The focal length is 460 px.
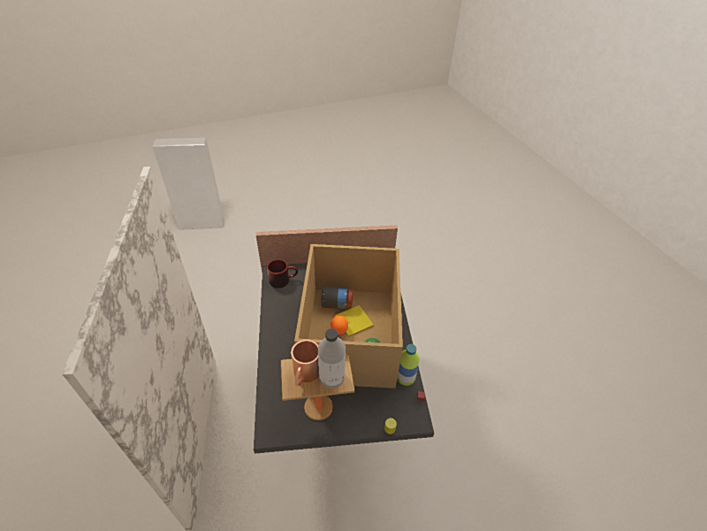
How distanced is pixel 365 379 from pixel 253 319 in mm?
1159

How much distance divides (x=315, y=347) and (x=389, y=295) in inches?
21.09

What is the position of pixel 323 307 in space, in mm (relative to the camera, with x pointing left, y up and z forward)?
(107, -148, 1604)

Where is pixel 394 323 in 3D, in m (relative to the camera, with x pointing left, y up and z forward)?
(-0.131, -0.185, 1.454)

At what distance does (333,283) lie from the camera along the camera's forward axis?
166.7 cm

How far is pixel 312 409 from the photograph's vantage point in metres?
1.35

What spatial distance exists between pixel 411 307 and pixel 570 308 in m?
0.88

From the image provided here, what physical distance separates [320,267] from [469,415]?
3.352 ft

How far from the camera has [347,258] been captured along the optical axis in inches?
61.96

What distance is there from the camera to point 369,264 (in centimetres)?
158.7

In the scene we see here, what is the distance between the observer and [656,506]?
1797 millimetres

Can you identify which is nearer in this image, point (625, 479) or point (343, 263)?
point (343, 263)

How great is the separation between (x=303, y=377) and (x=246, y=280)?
149.0 centimetres

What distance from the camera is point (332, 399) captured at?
138.2 cm

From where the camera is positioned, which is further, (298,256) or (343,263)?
(298,256)

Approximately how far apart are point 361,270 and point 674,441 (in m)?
1.61

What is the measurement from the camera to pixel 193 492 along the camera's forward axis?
170.9cm

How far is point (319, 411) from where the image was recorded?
1.34 meters

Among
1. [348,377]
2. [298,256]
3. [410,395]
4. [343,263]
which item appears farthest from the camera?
[298,256]

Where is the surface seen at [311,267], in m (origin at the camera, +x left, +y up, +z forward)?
(0.140, -0.007, 1.517)

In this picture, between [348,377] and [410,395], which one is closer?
[348,377]

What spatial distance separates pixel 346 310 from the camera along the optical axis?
1.63m

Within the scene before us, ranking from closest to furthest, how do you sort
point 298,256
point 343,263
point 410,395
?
point 410,395 < point 343,263 < point 298,256
